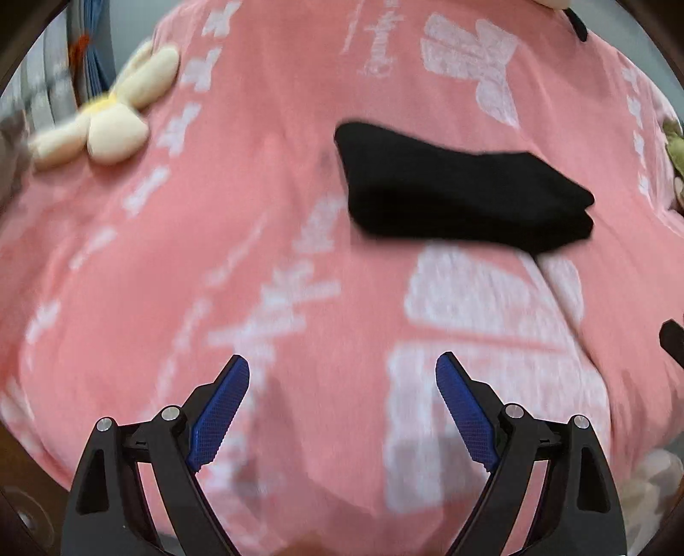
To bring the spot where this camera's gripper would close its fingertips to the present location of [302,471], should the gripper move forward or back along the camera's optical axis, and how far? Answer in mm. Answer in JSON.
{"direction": "back", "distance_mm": 23}

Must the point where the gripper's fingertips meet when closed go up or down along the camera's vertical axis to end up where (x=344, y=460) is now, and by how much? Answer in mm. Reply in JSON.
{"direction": "down", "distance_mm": 49}

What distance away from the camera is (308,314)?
16.0cm

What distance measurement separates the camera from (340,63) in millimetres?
334

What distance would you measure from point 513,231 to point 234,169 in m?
0.354

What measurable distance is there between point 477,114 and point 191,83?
0.554 metres

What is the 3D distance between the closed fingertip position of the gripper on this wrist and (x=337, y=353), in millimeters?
14

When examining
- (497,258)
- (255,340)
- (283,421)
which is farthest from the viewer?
(497,258)

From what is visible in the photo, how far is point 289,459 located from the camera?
111mm

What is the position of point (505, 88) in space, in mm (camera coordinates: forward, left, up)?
(332, -318, 389)

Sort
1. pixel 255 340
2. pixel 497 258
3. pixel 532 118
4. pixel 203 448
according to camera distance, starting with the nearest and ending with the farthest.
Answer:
pixel 203 448
pixel 255 340
pixel 497 258
pixel 532 118

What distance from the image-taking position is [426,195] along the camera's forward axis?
204 mm

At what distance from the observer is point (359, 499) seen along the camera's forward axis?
9.8 cm

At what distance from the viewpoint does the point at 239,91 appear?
349mm

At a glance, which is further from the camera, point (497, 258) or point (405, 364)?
point (497, 258)

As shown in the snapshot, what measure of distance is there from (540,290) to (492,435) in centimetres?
18.0

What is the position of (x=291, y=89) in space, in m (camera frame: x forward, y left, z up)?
(0.344, 0.086, 0.329)

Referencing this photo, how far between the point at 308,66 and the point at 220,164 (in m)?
0.231

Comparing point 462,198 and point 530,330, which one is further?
point 462,198

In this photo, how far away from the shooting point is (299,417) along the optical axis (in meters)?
0.122

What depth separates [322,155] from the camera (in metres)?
0.327

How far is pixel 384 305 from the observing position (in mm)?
168

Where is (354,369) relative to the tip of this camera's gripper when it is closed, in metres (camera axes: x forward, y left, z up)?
(0.008, -0.006, -0.009)

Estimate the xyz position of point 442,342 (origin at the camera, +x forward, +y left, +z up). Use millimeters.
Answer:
(149, -60, -33)

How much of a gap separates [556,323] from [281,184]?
0.319 meters

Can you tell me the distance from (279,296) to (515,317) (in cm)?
16.7

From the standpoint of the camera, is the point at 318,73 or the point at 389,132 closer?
the point at 389,132
